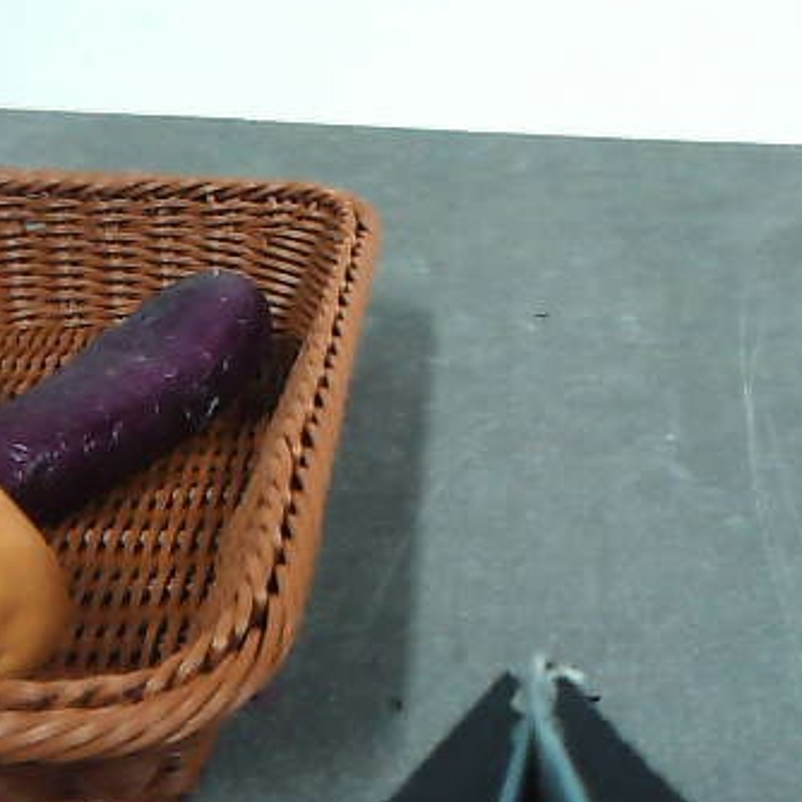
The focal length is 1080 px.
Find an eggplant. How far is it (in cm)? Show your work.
Pixel: (150, 382)
Endpoints: (76, 355), (148, 463)
Span in the image = sqrt((148 - 76)**2 + (463 - 355)**2) = 130 px
Actual span ~ 4.1 cm
Depth = focal length * actual span / span in the image = 1080 * 4.1 / 130 = 34.1 cm
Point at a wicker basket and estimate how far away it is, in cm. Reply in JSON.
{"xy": [186, 567], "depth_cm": 31.5}
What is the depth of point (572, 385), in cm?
44.0
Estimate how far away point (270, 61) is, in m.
0.668
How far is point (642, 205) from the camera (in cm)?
62.0
